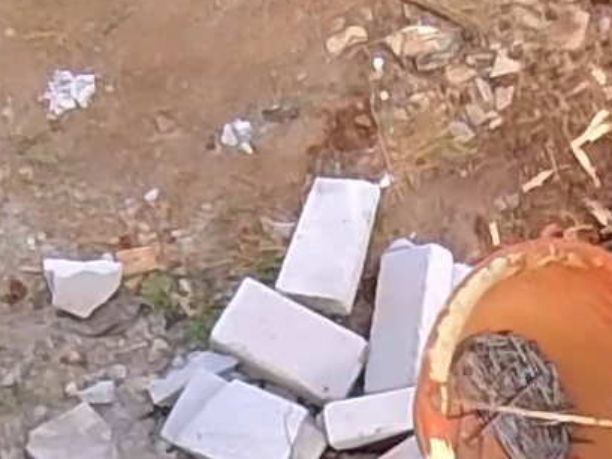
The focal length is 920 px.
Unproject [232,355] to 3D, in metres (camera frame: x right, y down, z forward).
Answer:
(-0.098, 0.168, 1.238)

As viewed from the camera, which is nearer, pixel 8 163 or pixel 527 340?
pixel 527 340

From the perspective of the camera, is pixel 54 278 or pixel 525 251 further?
pixel 54 278

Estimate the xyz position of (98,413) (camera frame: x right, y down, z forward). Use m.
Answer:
(-0.288, 0.255, 1.294)

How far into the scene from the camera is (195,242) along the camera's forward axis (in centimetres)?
138.3

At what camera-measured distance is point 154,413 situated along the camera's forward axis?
4.161ft

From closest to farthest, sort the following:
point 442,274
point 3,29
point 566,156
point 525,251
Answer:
point 525,251, point 442,274, point 566,156, point 3,29

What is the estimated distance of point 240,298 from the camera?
124.2 centimetres

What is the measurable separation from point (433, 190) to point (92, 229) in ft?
1.706

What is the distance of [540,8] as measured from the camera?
57.38 inches

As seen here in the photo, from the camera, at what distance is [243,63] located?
1469 mm

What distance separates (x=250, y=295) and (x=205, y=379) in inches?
4.96

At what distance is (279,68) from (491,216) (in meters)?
0.410

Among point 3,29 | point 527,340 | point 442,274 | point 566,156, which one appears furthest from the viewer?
point 3,29

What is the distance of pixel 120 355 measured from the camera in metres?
1.331

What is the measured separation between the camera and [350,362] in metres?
1.251

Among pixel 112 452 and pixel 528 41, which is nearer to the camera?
pixel 112 452

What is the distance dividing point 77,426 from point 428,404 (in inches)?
29.70

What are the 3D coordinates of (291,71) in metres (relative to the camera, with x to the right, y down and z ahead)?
(-0.023, -0.249, 1.446)

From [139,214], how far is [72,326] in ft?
0.638

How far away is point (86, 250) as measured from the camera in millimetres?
1401

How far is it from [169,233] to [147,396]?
255 mm

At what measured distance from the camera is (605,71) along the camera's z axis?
1.406m
